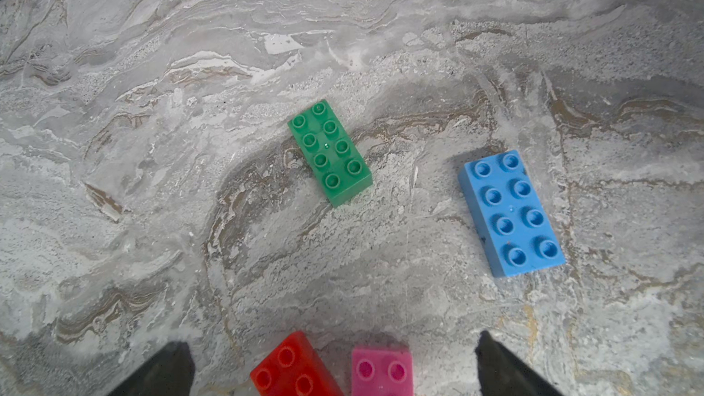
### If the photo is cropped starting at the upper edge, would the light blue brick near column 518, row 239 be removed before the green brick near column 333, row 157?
No

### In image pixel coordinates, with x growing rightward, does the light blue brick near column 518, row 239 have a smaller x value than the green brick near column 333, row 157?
No

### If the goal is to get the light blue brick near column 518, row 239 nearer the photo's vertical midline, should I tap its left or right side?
Right

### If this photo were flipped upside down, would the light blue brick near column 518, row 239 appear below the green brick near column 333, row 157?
No

